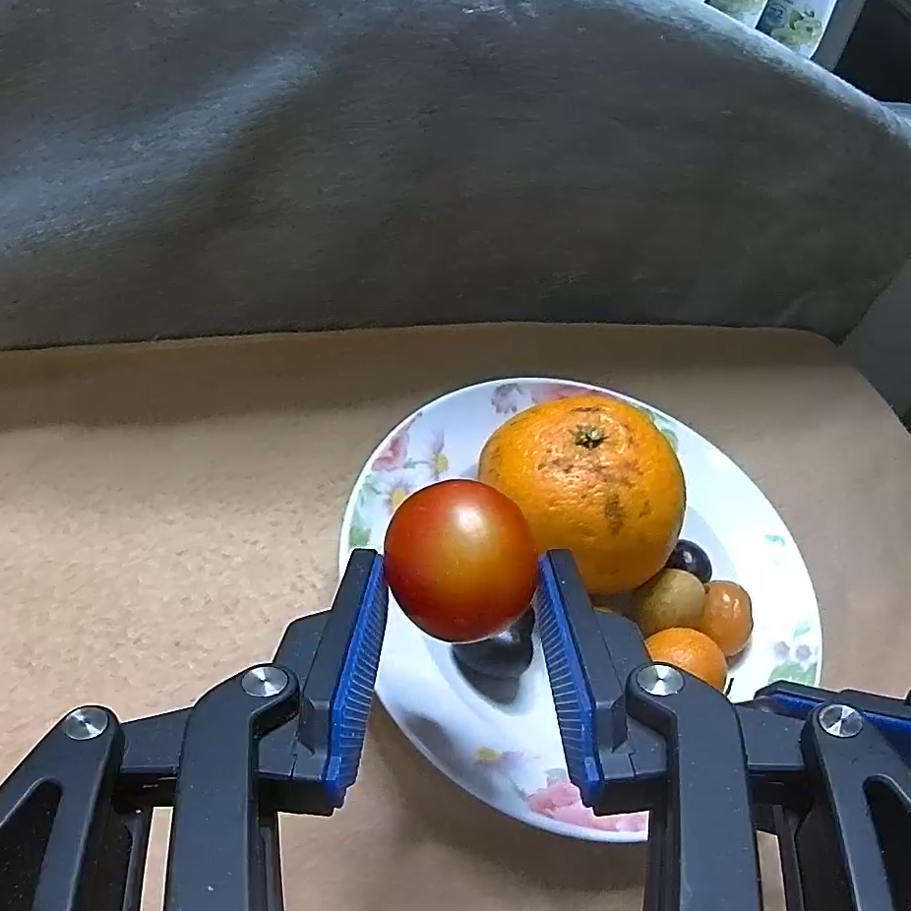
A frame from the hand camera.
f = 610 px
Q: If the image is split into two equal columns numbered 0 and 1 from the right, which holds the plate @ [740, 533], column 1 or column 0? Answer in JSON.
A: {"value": "column 0"}
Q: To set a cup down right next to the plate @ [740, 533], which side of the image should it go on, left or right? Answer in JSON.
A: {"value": "right"}
